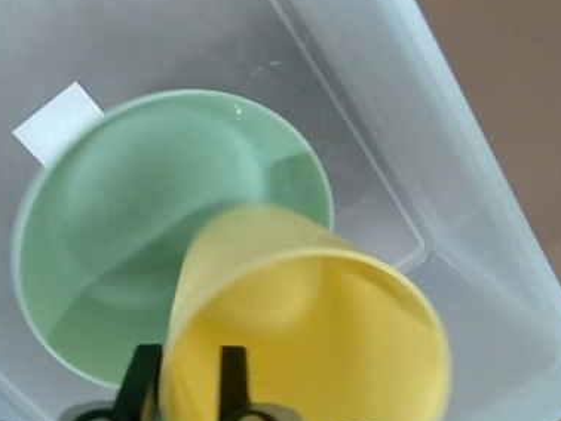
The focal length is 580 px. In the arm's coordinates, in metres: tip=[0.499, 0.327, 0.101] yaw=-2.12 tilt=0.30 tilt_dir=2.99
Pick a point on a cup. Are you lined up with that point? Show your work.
Cup: at (310, 335)
Where the gripper would land: (181, 268)
Error right in the picture ≈ 0.049 m
Error up in the picture ≈ -0.026 m
Picture right, in the arm's axes = (cos(yaw), sin(yaw)) = (cos(-2.12), sin(-2.12)) = (-0.522, -0.853)
Picture up, in the arm's axes = (-sin(yaw), cos(yaw)) = (0.853, -0.522)
Move = error right × picture right + error up × picture up = 0.049 × (-0.522, -0.853) + (-0.026) × (0.853, -0.522) = (-0.048, -0.028) m
New position = tip + move = (0.499, 0.327) + (-0.048, -0.028) = (0.451, 0.299) m
Distance to move = √((-0.048)² + (-0.028)²) = 0.056 m
Lined up (within 0.02 m)? 0.056 ≥ 0.02, so no
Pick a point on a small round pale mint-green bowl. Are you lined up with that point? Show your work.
Small round pale mint-green bowl: at (150, 223)
Where the gripper would land: (181, 268)
Error right in the picture ≈ -0.011 m
Error up in the picture ≈ 0.001 m
Picture right, in the arm's axes = (cos(yaw), sin(yaw)) = (cos(-2.12), sin(-2.12)) = (-0.522, -0.853)
Picture up, in the arm's axes = (-sin(yaw), cos(yaw)) = (0.853, -0.522)
Move = error right × picture right + error up × picture up = -0.011 × (-0.522, -0.853) + 0.001 × (0.853, -0.522) = (0.007, 0.009) m
New position = tip + move = (0.499, 0.327) + (0.007, 0.009) = (0.506, 0.336) m
Distance to move = √(0.007² + 0.009²) = 0.011 m
Lined up (within 0.02 m)? 0.011 < 0.02, so yes
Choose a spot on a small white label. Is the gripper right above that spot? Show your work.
Small white label: at (58, 125)
Where the gripper would land: (181, 268)
Error right in the picture ≈ -0.047 m
Error up in the picture ≈ 0.046 m
Picture right, in the arm's axes = (cos(yaw), sin(yaw)) = (cos(-2.12), sin(-2.12)) = (-0.522, -0.853)
Picture up, in the arm's axes = (-sin(yaw), cos(yaw)) = (0.853, -0.522)
Move = error right × picture right + error up × picture up = -0.047 × (-0.522, -0.853) + 0.046 × (0.853, -0.522) = (0.064, 0.016) m
New position = tip + move = (0.499, 0.327) + (0.064, 0.016) = (0.563, 0.343) m
Distance to move = √(0.064² + 0.016²) = 0.066 m
Lined up (within 0.02 m)? 0.066 ≥ 0.02, so no
